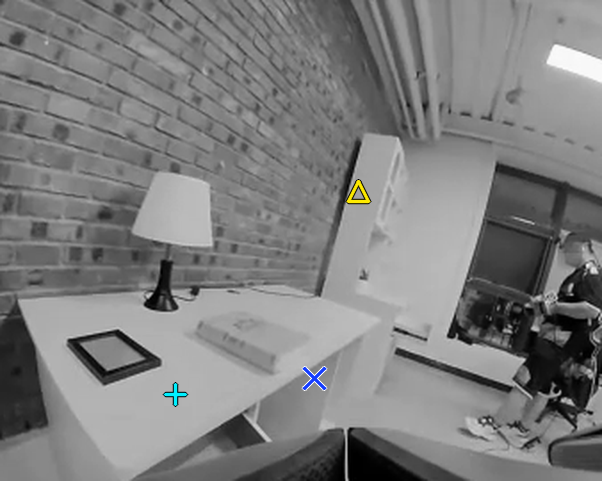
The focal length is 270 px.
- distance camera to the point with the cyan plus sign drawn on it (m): 0.36
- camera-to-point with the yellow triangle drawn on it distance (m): 1.94
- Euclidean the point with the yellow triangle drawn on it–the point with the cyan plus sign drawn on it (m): 1.80
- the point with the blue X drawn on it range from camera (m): 1.00
